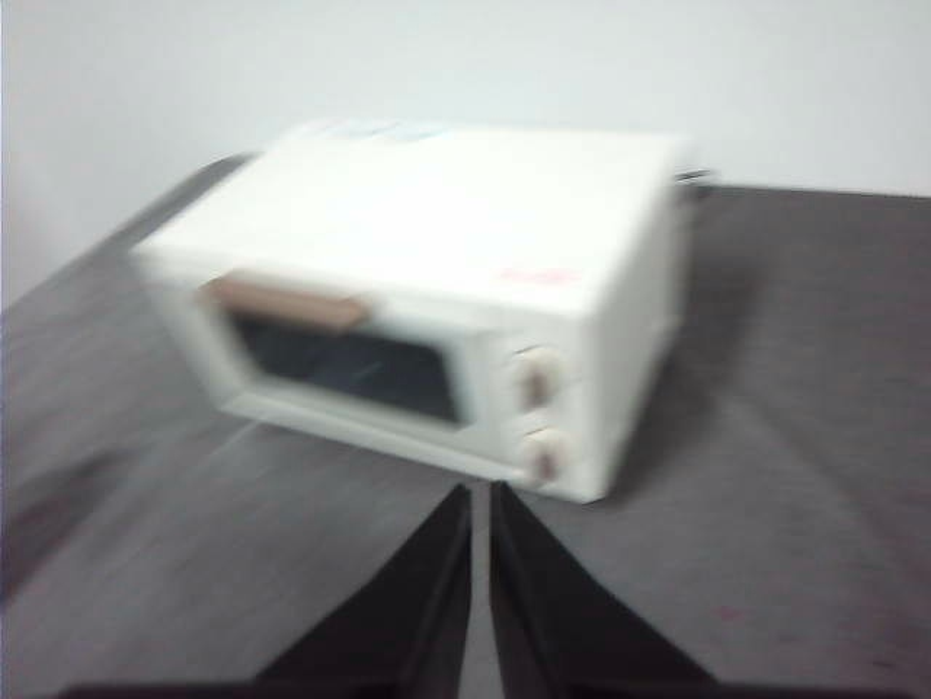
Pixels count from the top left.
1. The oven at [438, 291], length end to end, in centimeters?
Looks like 42.0 cm.
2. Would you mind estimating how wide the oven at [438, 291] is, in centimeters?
The oven at [438, 291]: about 28.6 cm.
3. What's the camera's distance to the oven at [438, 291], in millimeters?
The oven at [438, 291] sits about 400 mm away.
